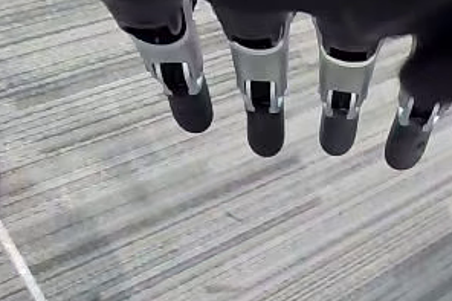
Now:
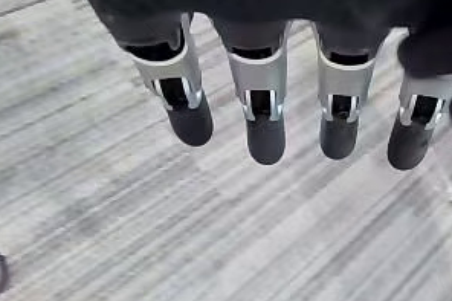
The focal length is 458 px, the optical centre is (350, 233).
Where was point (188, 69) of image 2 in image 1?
on the gripper
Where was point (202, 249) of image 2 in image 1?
hidden
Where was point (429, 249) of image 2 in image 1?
out of view
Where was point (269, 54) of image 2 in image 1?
on the gripper
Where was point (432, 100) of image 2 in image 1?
on the gripper
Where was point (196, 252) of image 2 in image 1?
hidden
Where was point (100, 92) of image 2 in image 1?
out of view
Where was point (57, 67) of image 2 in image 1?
out of view
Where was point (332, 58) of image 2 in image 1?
on the gripper
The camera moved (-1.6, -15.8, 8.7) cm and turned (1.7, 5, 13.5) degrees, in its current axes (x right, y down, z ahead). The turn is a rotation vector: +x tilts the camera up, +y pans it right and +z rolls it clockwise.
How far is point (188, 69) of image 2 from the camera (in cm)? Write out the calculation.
In image 1: it moves with the camera, so can't triangulate
Depth by eye ≈ 13.8 cm
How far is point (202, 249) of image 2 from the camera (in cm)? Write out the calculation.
In image 1: hidden, so can't triangulate
Depth by eye ≈ 56.0 cm
